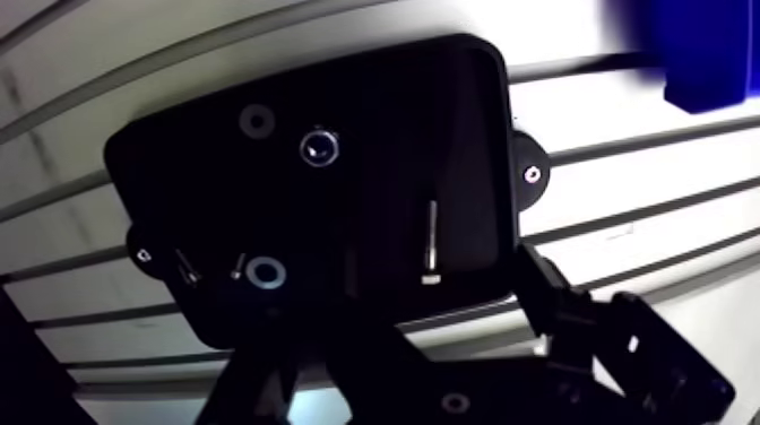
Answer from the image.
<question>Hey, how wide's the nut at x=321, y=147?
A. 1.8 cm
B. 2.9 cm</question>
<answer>A</answer>
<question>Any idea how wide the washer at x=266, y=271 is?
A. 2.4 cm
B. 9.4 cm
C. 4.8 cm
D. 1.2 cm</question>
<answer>A</answer>
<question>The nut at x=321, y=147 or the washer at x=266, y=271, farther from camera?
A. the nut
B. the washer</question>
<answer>B</answer>
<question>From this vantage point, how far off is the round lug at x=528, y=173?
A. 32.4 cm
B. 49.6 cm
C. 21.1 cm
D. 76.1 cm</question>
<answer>C</answer>
